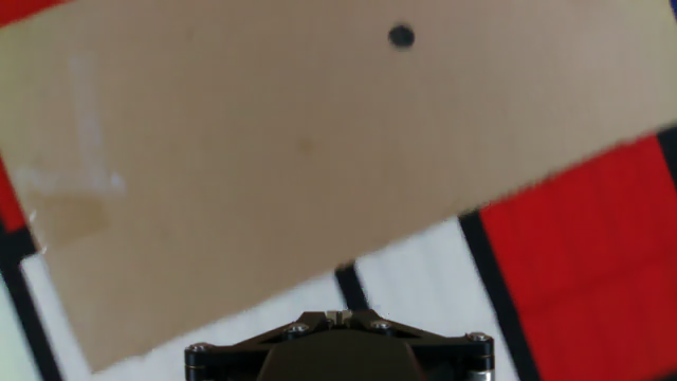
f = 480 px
Find the distance between the spot at [358, 126] and the spot at [7, 76].
[1] 10.3 inches
[2] 6.1 inches
1
Depth estimate for the spot at [358, 126], please.
[1] 14.2 inches
[2] 49.6 inches
[3] 7.6 inches
[4] 26.6 inches
1
What distance is the spot at [7, 76] from the camera at?
[1] 25.6 inches
[2] 47.3 inches
[3] 13.8 inches
3
